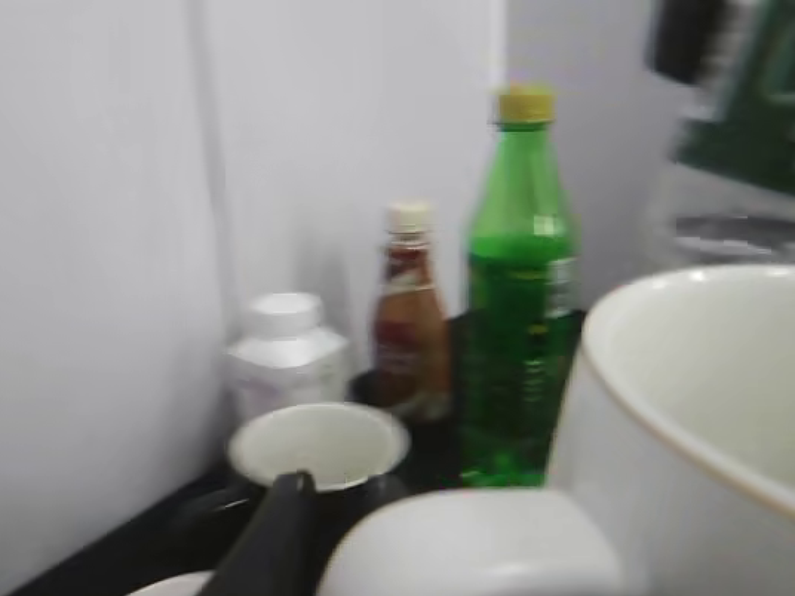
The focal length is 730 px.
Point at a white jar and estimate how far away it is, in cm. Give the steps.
Location: (288, 362)
Endpoints: (229, 363), (344, 339)
Apparent size = √((344 - 229)² + (363 - 339)²) = 117 px
Real size ≈ 7.2 cm
Distance from the camera = focal length × real size / apparent size = 730 × 7.2 / 117 = 44.9 cm
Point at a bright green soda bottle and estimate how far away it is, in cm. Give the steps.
Location: (522, 245)
Endpoints: (470, 284), (575, 289)
Apparent size = √((575 - 470)² + (289 - 284)²) = 105 px
Real size ≈ 5.8 cm
Distance from the camera = focal length × real size / apparent size = 730 × 5.8 / 105 = 40.3 cm
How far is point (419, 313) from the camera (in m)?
0.510
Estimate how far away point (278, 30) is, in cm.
47.9
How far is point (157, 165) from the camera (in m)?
0.421
